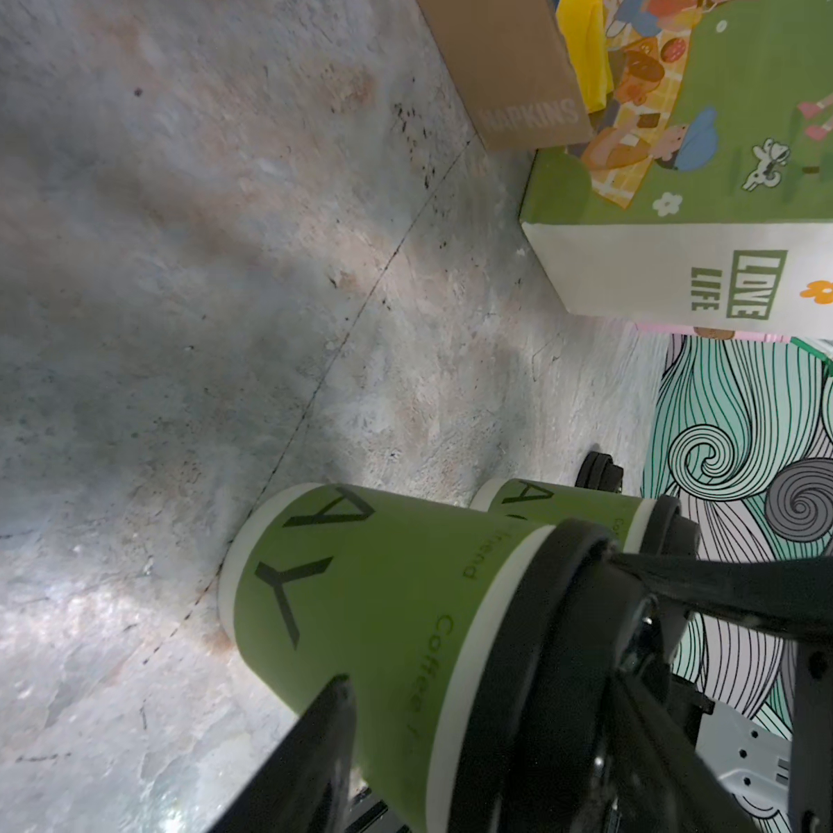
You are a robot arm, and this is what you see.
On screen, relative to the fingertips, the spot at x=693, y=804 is lower.
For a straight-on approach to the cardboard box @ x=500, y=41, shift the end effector 0.01 m right and 0.13 m up.
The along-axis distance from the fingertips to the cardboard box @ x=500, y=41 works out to 0.16 m.
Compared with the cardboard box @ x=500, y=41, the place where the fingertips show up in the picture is lower.
